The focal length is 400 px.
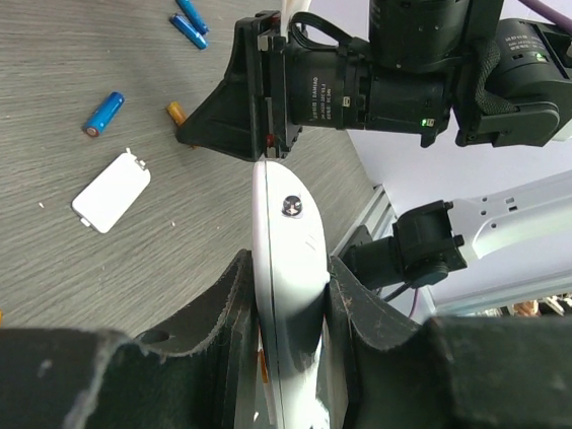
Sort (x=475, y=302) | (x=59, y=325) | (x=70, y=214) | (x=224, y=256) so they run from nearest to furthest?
1. (x=59, y=325)
2. (x=70, y=214)
3. (x=224, y=256)
4. (x=475, y=302)

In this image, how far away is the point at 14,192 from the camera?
0.217m

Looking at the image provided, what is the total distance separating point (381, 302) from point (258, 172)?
0.049 meters

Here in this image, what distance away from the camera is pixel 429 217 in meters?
0.460

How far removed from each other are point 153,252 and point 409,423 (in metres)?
0.255

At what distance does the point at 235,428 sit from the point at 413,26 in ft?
0.694

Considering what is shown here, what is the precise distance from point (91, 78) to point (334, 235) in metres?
0.347

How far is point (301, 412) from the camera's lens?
147 mm

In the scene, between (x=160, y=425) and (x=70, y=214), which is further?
(x=70, y=214)

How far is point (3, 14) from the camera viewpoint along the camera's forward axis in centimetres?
24.5

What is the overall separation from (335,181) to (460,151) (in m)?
0.283

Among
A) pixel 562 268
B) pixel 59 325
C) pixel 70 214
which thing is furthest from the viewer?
pixel 562 268

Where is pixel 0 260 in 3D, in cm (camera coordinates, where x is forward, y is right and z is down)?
(20.0, -14.1, 2.3)

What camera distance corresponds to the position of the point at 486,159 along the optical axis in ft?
2.332

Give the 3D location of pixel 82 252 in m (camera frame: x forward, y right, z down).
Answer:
(0.237, -0.119, 0.022)

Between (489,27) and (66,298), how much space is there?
28.1 centimetres

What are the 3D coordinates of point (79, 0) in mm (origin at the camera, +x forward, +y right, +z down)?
(298, -154, -159)

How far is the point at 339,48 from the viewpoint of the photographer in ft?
0.879

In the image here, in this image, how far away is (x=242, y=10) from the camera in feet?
1.740

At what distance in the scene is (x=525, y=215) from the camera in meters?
0.407

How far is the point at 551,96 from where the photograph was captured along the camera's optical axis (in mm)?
243

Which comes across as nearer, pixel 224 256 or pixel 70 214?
pixel 70 214

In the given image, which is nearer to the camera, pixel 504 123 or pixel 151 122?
pixel 504 123
